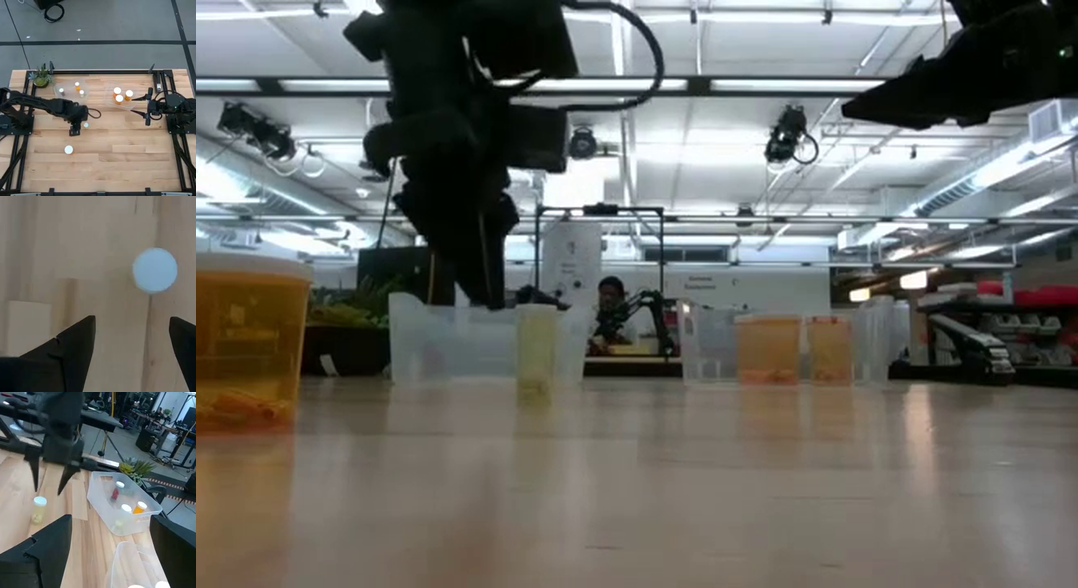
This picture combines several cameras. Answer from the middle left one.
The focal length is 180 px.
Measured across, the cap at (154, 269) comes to 2.7 centimeters.
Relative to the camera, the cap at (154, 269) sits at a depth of 10.9 centimeters.
